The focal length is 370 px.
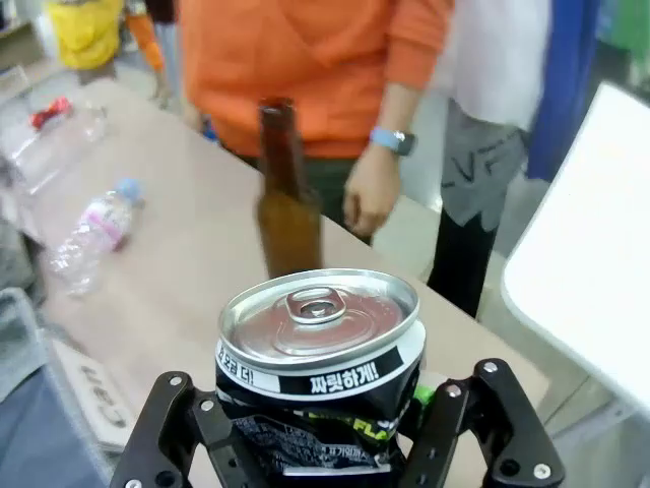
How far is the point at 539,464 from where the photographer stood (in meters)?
0.065

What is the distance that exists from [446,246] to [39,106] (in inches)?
87.09

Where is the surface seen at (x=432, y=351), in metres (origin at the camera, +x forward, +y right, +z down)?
(0.317, 0.096, 0.091)

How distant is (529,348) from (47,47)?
3256 millimetres

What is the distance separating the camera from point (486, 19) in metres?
0.611

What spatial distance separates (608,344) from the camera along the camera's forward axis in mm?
316

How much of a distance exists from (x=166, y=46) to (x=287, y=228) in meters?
2.122

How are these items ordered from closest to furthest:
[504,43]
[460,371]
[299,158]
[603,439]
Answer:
[299,158], [460,371], [504,43], [603,439]

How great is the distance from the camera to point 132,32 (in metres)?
2.159

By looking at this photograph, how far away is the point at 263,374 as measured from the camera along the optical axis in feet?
0.310

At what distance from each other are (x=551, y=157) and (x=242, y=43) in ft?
2.631

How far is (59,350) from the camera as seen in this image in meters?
0.236

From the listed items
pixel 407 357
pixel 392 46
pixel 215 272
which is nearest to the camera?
pixel 407 357

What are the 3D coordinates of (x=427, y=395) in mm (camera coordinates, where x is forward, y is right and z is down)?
(102, 30, 43)

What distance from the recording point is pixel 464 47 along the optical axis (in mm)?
705

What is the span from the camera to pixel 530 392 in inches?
11.21

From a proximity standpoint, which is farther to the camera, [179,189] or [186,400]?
[179,189]

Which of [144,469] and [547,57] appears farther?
[547,57]

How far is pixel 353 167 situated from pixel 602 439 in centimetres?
142.9

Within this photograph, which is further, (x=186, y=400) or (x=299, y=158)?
(x=299, y=158)

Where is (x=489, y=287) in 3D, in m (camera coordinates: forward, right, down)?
(1.529, 0.726, 0.162)

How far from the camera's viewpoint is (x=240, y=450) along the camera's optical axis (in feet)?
0.261

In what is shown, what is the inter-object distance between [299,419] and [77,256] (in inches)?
14.60
